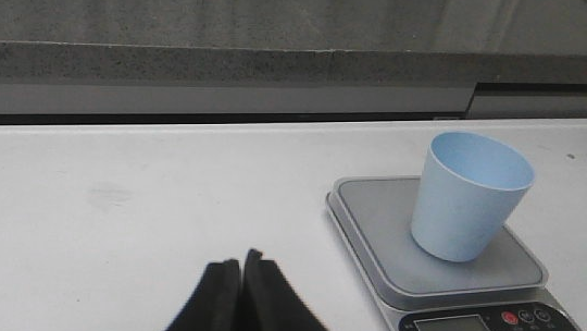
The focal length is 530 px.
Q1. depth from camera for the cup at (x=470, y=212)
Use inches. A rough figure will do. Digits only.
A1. 15

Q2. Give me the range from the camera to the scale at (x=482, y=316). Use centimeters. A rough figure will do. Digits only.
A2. 40

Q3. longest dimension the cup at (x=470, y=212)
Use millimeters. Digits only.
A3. 102

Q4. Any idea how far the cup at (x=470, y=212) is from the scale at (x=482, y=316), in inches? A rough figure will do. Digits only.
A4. 3

